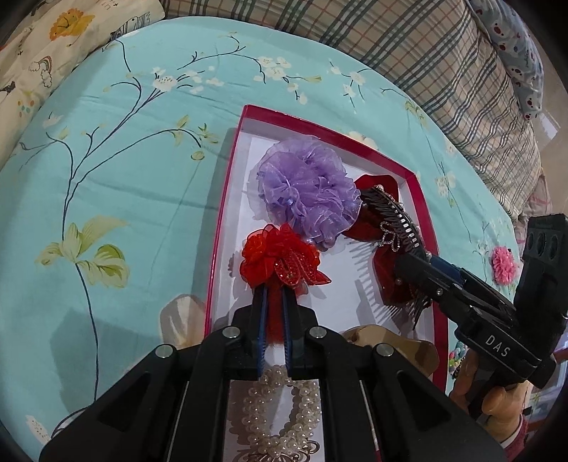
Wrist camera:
From the lens, the point at (257, 323) is about 85 millimeters away.
The direct distance between the point at (268, 267) and the point at (318, 308) works out to 54 millimeters.
The depth of the point at (379, 164) is 214 millimeters.
From the viewpoint of this photo, the point at (268, 267) is 116 millimeters away.
The actual distance between the point at (392, 121) and the point at (257, 323) is close to 322 millimeters.
In this image, the depth of the point at (430, 156) is roughly 282 millimeters.
The range from the camera to the point at (255, 281) is 117 millimeters.
